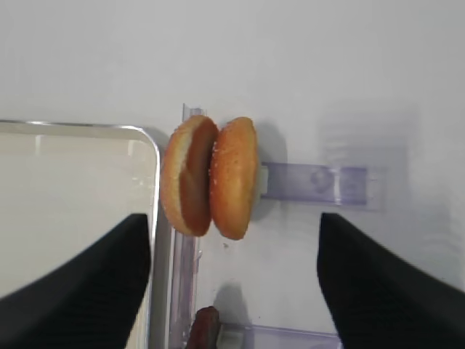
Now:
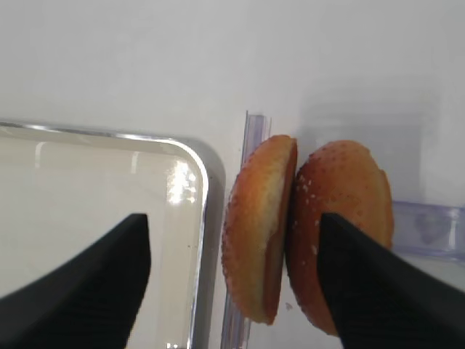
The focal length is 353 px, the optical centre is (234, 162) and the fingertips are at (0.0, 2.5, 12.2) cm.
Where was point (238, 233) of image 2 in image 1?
[165, 171]
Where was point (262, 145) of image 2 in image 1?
[185, 120]
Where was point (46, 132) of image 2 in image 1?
[41, 126]
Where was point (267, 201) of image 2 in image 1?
[179, 149]
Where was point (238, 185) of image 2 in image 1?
[168, 145]
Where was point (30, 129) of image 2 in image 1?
[29, 124]
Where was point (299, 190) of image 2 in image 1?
[212, 149]
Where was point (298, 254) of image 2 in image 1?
[209, 188]
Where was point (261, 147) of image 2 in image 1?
[184, 121]
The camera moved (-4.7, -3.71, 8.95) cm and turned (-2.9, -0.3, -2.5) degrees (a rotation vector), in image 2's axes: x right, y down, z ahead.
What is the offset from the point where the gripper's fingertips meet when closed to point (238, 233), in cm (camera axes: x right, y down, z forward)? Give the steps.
Same point in image 1: (165, 171)
Lens distortion: small
Corrected for the turn = (165, 171) rotated by (2.9, 0.3, 2.5) degrees = (167, 150)
Parallax in y = 150 - 233 = -83 px
Pixels from centre = 150 - 162 = -12 px
Depth = (focal length · move down - pixels from centre · move ahead) / parallax = (353 · (-3.71) - (-12) · 8.95) / (-83) = (-1309.63 - (-107.4)) / (-83) = -1202.23 / (-83) = 14.5 cm
Right of the camera = (x - centre x) · depth / focal length = (238 - 234) · 14.5 / 353 = 0.2 cm
Down from the camera = (y - centre y) · depth / focal length = (233 - 162) · 14.5 / 353 = 2.9 cm
Offset = (right, down, depth) - fingertips = (0.2, 2.9, 14.5) - (0.0, 2.5, 12.2) = (0.2, 0.4, 2.3) cm
Between the fingers? no
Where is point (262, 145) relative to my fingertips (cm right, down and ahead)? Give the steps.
Same point in image 1: (185, 120)
Lens distortion: small
Corrected for the turn = (185, 120) rotated by (2.9, 0.3, 2.5) degrees = (189, 100)
Parallax in x = 189 - 262 = -73 px
Pixels from centre = 189 - 234 = -45 px
Depth = (focal length · move right - pixels from centre · move ahead) / parallax = (353 · (-4.7) - (-45) · 8.95) / (-73) = (-1659.1 - (-402.75)) / (-73) = -1256.35 / (-73) = 17.2 cm
Right of the camera = (x - centre x) · depth / focal length = (262 - 234) · 17.2 / 353 = 1.4 cm
Down from the camera = (y - centre y) · depth / focal length = (145 - 162) · 17.2 / 353 = -0.8 cm
Offset = (right, down, depth) - fingertips = (1.4, -0.8, 17.2) - (0.0, 2.5, 12.2) = (1.4, -3.3, 5.0) cm
Between the fingers? no
